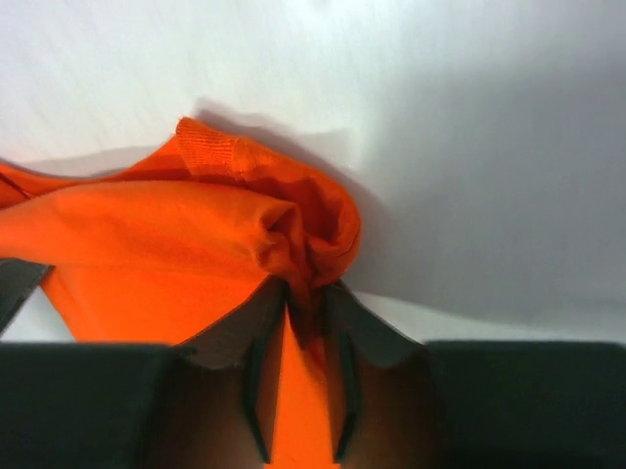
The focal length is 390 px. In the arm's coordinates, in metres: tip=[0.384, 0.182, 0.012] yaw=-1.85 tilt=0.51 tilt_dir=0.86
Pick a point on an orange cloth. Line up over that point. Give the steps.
Orange cloth: at (157, 246)
Spot straight below the gripper: (303, 281)
Gap right in the picture ≈ -0.068 m
Gap up in the picture ≈ -0.003 m
Picture right, in the arm's axes = (cos(yaw), sin(yaw)) = (cos(-1.85), sin(-1.85)) = (-0.276, -0.961)
Picture up, in the arm's axes = (-sin(yaw), cos(yaw)) = (0.961, -0.276)
Move = gap right × picture right + gap up × picture up = -0.068 × (-0.276, -0.961) + (-0.003) × (0.961, -0.276) = (0.016, 0.066) m
Target = tip + move = (0.384, 0.182) + (0.016, 0.066) = (0.400, 0.248) m
Length of the move = √(0.016² + 0.066²) = 0.068 m
Lined up before moving (within 0.02 m)? 0.068 ≥ 0.02, so no
